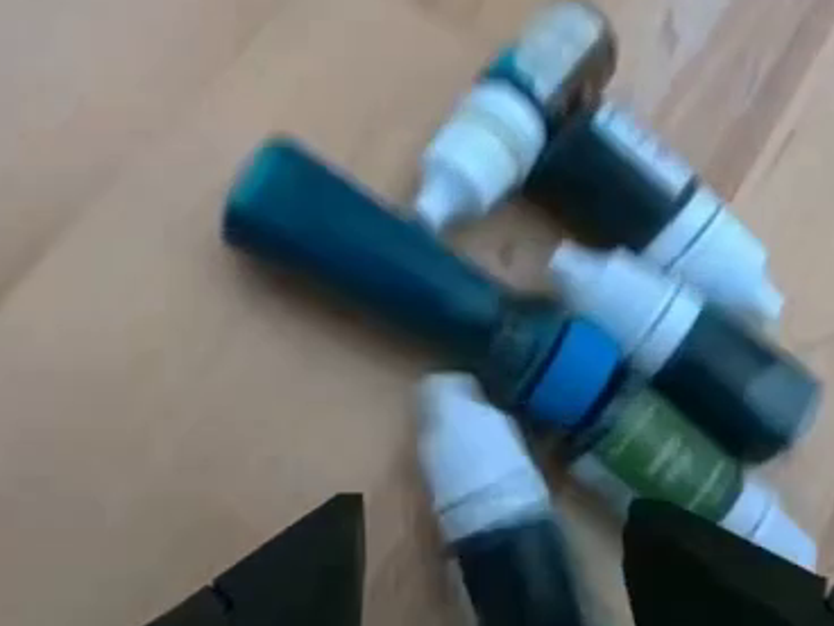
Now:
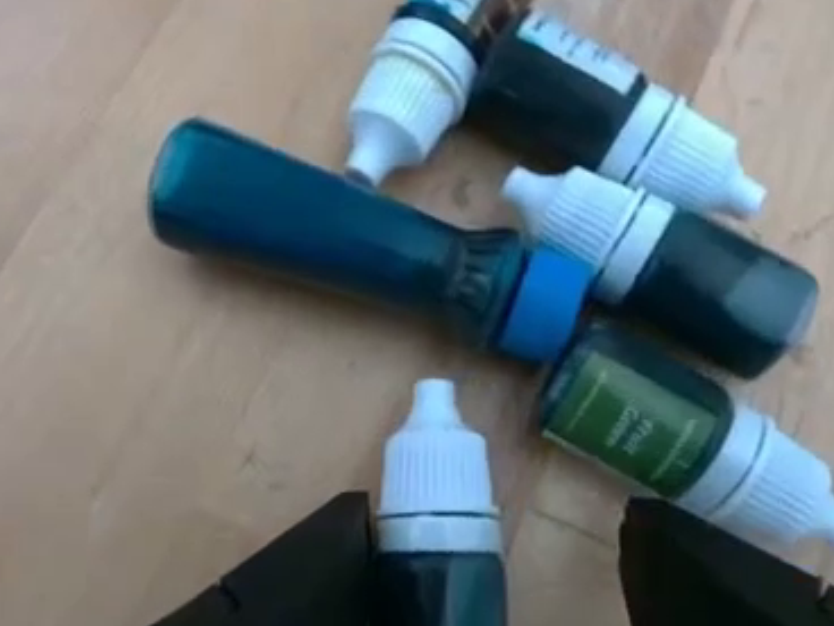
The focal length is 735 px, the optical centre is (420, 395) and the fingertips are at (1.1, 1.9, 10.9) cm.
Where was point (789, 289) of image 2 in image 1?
[796, 391]
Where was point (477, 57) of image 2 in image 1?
[548, 134]
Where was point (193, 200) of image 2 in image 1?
[268, 213]
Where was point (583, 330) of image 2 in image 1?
[609, 398]
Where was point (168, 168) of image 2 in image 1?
[250, 179]
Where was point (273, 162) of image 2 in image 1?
[350, 194]
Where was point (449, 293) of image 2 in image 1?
[493, 347]
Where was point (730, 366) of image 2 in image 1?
[740, 451]
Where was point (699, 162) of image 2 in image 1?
[731, 267]
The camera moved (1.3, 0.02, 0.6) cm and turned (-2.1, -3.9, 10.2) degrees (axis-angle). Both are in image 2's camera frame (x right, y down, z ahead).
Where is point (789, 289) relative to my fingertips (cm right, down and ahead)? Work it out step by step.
Same point in image 1: (796, 391)
Lens distortion: small
Corrected for the turn = (796, 391) rotated by (2.1, 3.9, -10.2) degrees = (853, 290)
Shift in x = 853 − 789 = 64 px
Pixels from centre = 853 − 420 = 433 px
Depth = (focal length × move right − pixels from centre × move ahead) / shift = (735 × 1.3 − 433 × 0.6) / 64 = (955.5 − 259.8) / 64 = 695.7 / 64 = 10.9 cm
Right of the camera = (x − centre x) × depth / focal length = (789 − 420) × 10.9 / 735 = 5.5 cm
Down from the camera = (y − centre y) × depth / focal length = (289 − 395) × 10.9 / 735 = -1.6 cm
Offset = (right, down, depth) − fingertips = (5.5, -1.6, 10.9) − (1.1, 1.9, 10.9) = (4.4, -3.5, 0.0) cm
If I closed now, would that point be between the fingertips? no
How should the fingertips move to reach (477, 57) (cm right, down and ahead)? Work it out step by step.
Same point in image 1: (548, 134)
Lens distortion: small
Corrected for the turn = (548, 134) rotated by (2.1, 3.9, -10.2) degrees = (550, 76)
Shift in x = 550 − 477 = 73 px
Pixels from centre = 550 − 420 = 130 px
Depth = (focal length × move right − pixels from centre × move ahead) / shift = (735 × 1.3 − 130 × 0.6) / 73 = (955.5 − 78) / 73 = 877.5 / 73 = 12.0 cm
Right of the camera = (x − centre x) × depth / focal length = (477 − 420) × 12.0 / 735 = 0.9 cm
Down from the camera = (y − centre y) × depth / focal length = (57 − 395) × 12.0 / 735 = -5.5 cm
Offset = (right, down, depth) − fingertips = (0.9, -5.5, 12.0) − (1.1, 1.9, 10.9) = (-0.2, -7.4, 1.1) cm
If I closed now, would that point be between the fingertips? no
